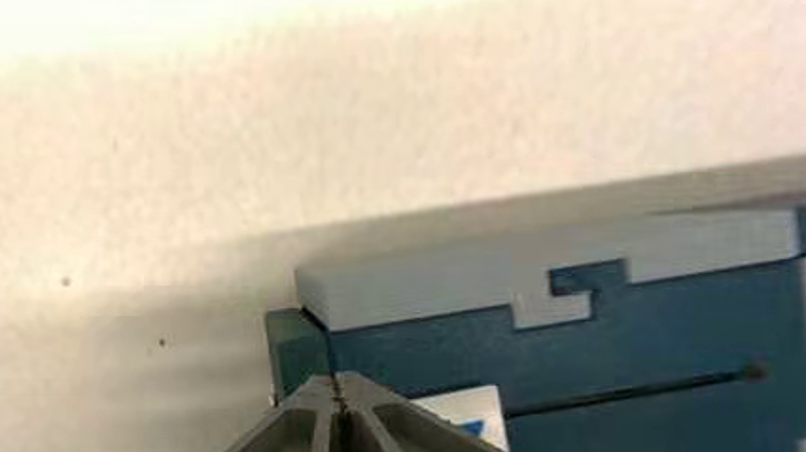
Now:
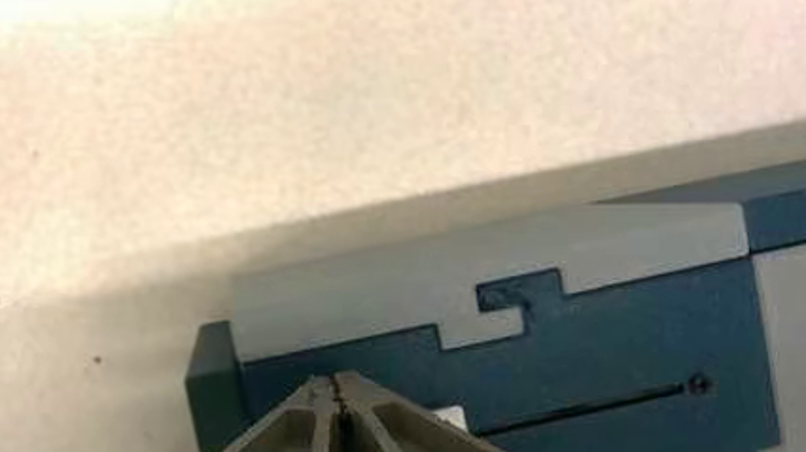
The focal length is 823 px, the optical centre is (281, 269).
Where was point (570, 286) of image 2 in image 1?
[634, 276]
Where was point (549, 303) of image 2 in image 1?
[615, 291]
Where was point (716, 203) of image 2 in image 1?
[769, 209]
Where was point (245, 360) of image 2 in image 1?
[333, 329]
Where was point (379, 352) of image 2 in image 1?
[455, 329]
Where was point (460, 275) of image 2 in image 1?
[532, 262]
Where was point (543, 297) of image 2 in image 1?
[610, 285]
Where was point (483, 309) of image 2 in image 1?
[554, 292]
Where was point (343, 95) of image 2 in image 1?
[404, 105]
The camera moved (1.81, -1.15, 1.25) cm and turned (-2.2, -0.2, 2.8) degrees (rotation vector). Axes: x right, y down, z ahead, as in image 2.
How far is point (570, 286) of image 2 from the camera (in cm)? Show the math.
Same point in image 1: (634, 276)
Lens distortion: small
With the camera's turn undone = (634, 276) rotated by (2.2, 0.2, -2.8) degrees = (637, 227)
Parallax in x = 637 - 570 = 67 px
Pixels from centre = 637 - 281 = 356 px
Depth = (focal length * move right - pixels from centre * move ahead) / parallax = (823 * 1.81 - 356 * 1.25) / 67 = (1489.63 - 445) / 67 = 1044.63 / 67 = 15.6 cm
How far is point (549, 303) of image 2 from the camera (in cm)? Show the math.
Same point in image 1: (615, 291)
Lens distortion: small
With the camera's turn undone = (615, 291) rotated by (2.2, 0.2, -2.8) degrees = (618, 243)
Parallax in x = 618 - 549 = 69 px
Pixels from centre = 618 - 281 = 337 px
Depth = (focal length * move right - pixels from centre * move ahead) / parallax = (823 * 1.81 - 337 * 1.25) / 69 = (1489.63 - 421.25) / 69 = 1068.38 / 69 = 15.5 cm
